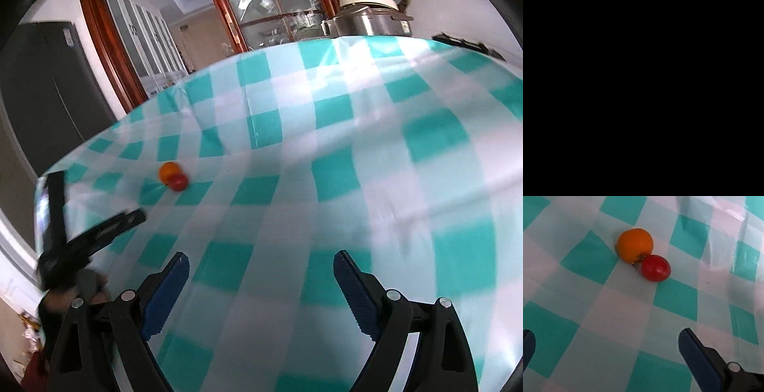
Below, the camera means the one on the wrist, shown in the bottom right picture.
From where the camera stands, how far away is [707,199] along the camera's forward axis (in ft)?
0.766

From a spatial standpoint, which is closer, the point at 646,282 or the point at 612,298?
the point at 612,298

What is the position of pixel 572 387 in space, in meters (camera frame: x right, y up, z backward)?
(-0.049, -0.071, -0.109)

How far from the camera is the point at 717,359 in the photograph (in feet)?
0.264

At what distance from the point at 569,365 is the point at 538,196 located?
0.176 metres

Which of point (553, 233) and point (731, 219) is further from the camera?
point (731, 219)

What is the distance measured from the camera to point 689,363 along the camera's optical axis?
0.322 feet

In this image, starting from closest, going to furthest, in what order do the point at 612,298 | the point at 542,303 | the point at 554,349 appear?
the point at 554,349
the point at 542,303
the point at 612,298

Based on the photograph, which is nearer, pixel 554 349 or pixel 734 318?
pixel 554 349

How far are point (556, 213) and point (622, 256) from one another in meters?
0.094

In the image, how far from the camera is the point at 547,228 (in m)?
0.150

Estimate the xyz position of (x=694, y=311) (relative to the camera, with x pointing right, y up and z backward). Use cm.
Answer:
(6.1, -2.1, -20.1)

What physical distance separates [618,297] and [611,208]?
0.136 metres

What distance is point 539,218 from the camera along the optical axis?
0.141m

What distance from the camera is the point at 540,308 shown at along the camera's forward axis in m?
0.141

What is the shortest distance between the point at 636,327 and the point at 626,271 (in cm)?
7.3

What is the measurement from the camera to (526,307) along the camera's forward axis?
13.5 centimetres

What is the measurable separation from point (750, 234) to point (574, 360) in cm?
30.9

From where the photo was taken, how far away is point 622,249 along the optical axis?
203 mm

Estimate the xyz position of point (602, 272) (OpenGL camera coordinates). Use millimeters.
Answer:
(-46, 24, -194)

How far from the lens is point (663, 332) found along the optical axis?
0.554 ft

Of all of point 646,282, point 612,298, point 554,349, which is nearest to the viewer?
point 554,349

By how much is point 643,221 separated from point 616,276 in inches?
4.00
